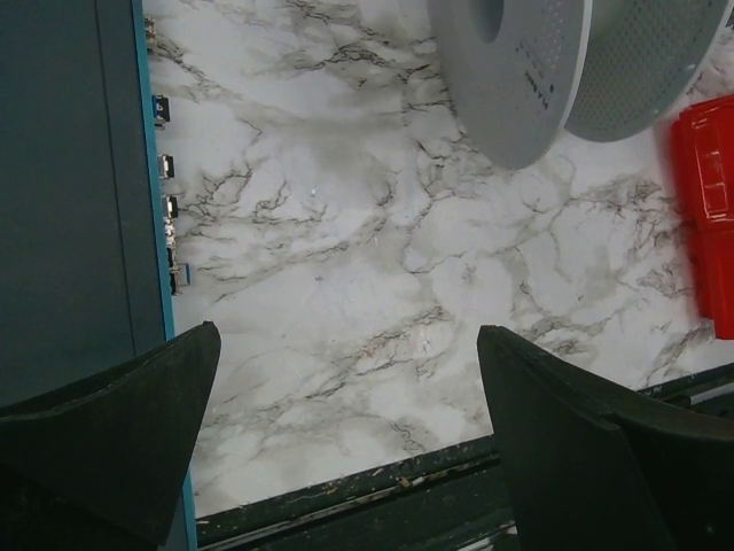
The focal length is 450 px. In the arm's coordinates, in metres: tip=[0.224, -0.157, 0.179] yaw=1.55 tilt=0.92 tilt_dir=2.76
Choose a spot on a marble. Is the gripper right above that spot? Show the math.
Marble: at (352, 240)
Spot straight below the gripper: (256, 301)
Gap right in the image ~ 0.068 m
Gap up in the image ~ 0.041 m
Image right, in the arm's axes = (cos(yaw), sin(yaw)) = (cos(1.55), sin(1.55)) = (0.021, 1.000)
Image up, in the arm's axes = (-sin(yaw), cos(yaw)) = (-1.000, 0.021)
Move = gap right * image right + gap up * image up = 0.068 * (0.021, 1.000) + 0.041 * (-1.000, 0.021) = (-0.040, 0.069) m
Target = tip + move = (0.224, -0.157) + (-0.040, 0.069) = (0.184, -0.088) m
Distance to move = sqrt((-0.040)**2 + 0.069**2) = 0.080 m
Lined up (within 0.02 m)? 0.080 >= 0.02, so no
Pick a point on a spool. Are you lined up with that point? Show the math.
Spool: at (571, 48)
Spot straight below the gripper: (256, 301)
Gap right in the image ~ 0.102 m
Gap up in the image ~ 0.115 m
Image right, in the arm's axes = (cos(yaw), sin(yaw)) = (cos(1.55), sin(1.55)) = (0.021, 1.000)
Image up, in the arm's axes = (-sin(yaw), cos(yaw)) = (-1.000, 0.021)
Move = gap right * image right + gap up * image up = 0.102 * (0.021, 1.000) + 0.115 * (-1.000, 0.021) = (-0.113, 0.104) m
Target = tip + move = (0.224, -0.157) + (-0.113, 0.104) = (0.111, -0.053) m
Distance to move = sqrt((-0.113)**2 + 0.104**2) = 0.154 m
Lined up (within 0.02 m)? 0.154 >= 0.02, so no
